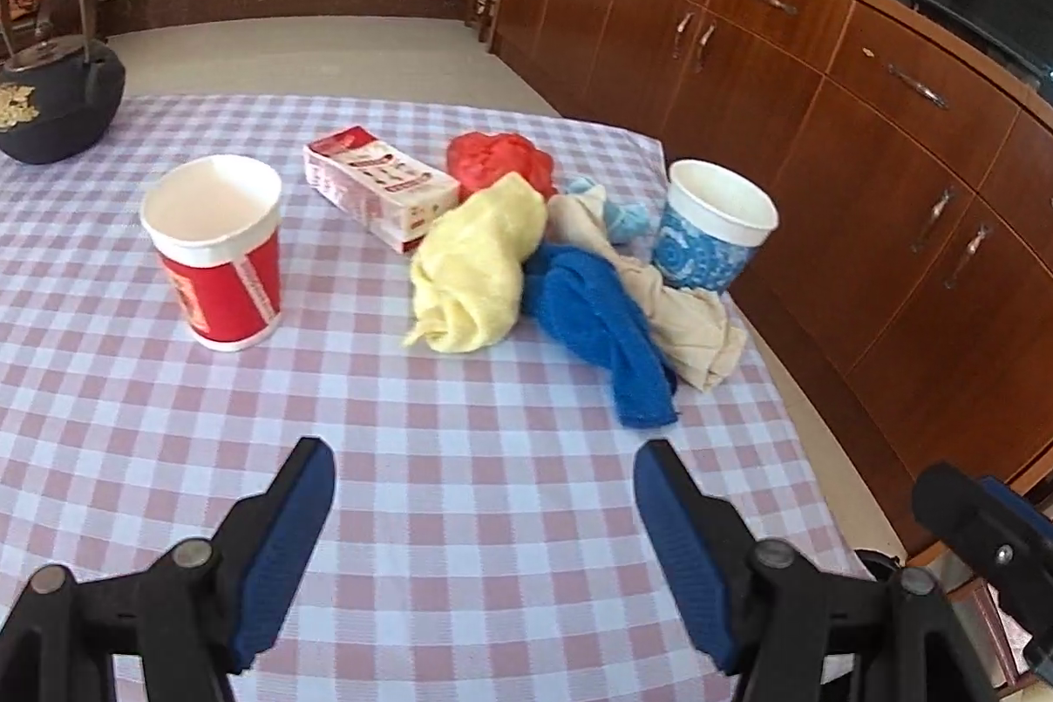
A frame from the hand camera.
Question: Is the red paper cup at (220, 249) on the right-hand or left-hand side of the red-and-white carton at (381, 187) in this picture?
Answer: left

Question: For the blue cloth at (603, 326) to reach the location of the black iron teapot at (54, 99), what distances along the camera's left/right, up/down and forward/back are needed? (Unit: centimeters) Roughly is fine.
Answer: left by 41cm, up by 18cm and forward by 4cm

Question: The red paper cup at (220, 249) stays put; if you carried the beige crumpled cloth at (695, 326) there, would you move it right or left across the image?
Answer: left

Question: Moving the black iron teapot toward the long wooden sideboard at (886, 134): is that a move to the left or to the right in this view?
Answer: right

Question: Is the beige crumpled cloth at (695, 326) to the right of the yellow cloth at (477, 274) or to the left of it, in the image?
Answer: right

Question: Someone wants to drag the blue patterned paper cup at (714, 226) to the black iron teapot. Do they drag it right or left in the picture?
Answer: left

